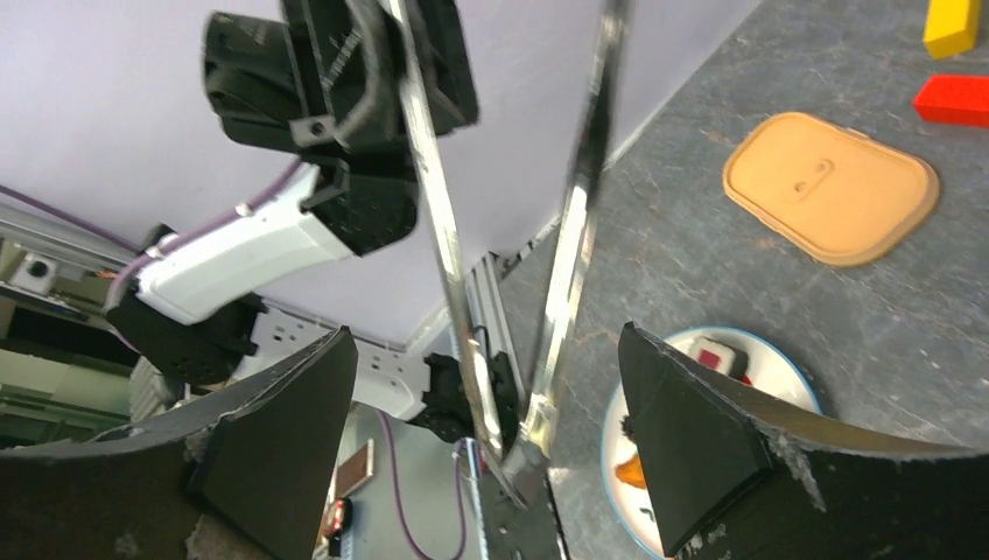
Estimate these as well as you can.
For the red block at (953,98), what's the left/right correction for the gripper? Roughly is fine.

right by 0.34 metres

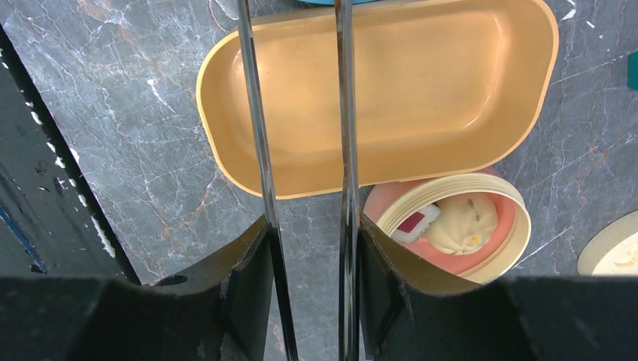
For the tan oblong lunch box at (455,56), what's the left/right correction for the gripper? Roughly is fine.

right by 0.09 metres

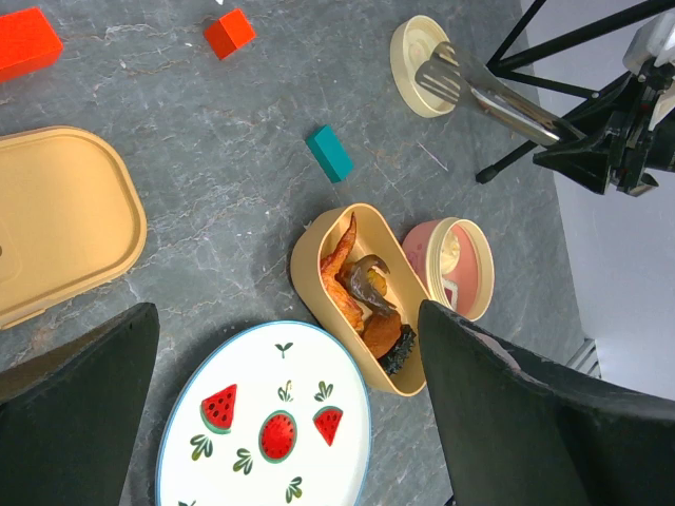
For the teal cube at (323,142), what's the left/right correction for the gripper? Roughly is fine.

right by 0.03 metres

